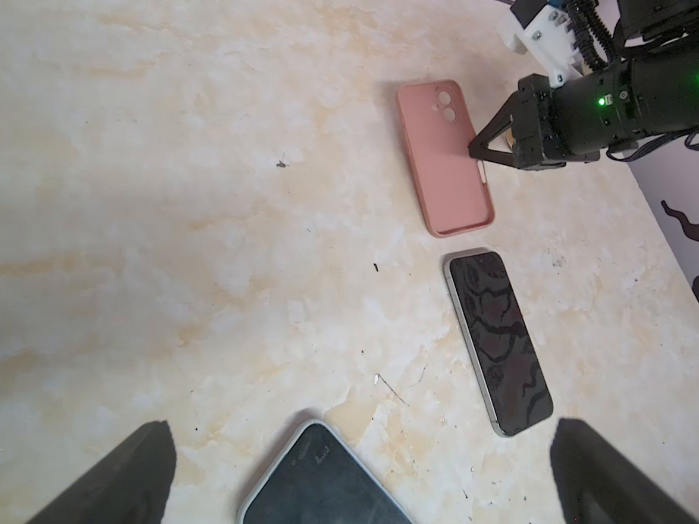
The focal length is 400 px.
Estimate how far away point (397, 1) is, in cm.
52.1
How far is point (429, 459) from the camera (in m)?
0.300
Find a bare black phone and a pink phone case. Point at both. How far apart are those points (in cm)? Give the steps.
Bare black phone: pixel (501, 342), depth ≈ 36.5 cm
Pink phone case: pixel (444, 169), depth ≈ 41.6 cm
Offset across the image ≈ 15.9 cm
Depth offset = 41.6 - 36.5 = 5.1 cm
Straight-line distance = sqrt(offset across the image^2 + depth offset^2) = sqrt(15.9^2 + 5.1^2) = 16.7 cm
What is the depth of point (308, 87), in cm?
39.2
